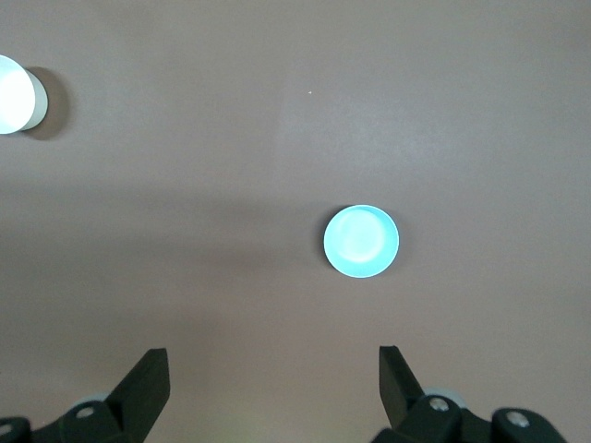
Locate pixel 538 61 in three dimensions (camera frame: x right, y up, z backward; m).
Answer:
(0.376, 0.253, -0.552)

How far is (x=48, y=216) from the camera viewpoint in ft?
2.09

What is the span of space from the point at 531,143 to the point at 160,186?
0.62m

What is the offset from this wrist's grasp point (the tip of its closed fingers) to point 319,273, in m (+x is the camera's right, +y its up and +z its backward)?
(0.049, -0.029, -0.463)

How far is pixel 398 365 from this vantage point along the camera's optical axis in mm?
127

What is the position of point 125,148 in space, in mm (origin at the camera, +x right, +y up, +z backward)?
(-296, 128, -609)

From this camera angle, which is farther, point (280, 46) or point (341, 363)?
point (341, 363)

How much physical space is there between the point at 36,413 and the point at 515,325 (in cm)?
92.3

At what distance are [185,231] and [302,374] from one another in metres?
0.34

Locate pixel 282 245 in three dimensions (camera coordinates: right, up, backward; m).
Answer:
(-0.027, -0.038, -0.622)

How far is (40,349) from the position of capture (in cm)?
67.8

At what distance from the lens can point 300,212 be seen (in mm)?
611

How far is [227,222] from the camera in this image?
62.0 cm

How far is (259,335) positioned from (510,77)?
1.970 feet

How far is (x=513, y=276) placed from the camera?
609 mm

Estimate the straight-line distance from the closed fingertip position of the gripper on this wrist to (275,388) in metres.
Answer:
0.56

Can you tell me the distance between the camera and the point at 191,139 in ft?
1.97

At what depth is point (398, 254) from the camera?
0.61 metres

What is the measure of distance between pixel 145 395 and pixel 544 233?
663mm

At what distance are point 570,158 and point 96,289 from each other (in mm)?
847

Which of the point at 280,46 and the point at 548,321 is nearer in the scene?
the point at 280,46

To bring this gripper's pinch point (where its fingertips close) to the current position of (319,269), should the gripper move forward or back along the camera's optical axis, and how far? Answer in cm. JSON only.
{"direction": "forward", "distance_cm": 46.2}

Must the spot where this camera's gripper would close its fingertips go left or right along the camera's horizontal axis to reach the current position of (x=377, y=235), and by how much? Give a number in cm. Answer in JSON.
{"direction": "right", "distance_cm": 14.3}

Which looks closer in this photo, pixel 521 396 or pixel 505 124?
pixel 505 124

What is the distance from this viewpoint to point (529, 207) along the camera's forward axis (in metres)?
0.59
